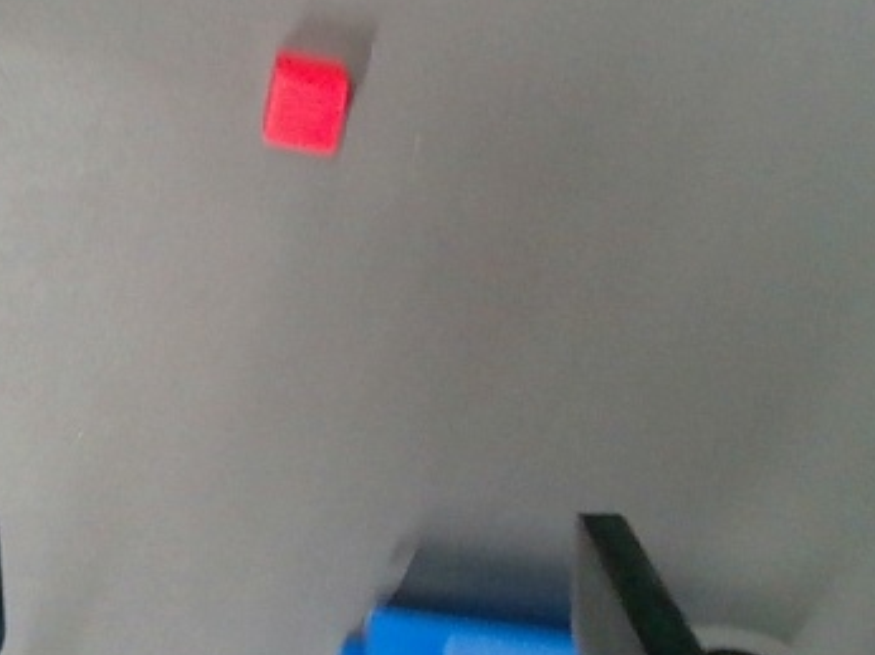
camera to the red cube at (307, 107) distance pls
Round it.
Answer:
47 cm
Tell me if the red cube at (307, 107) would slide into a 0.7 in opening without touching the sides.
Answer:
No
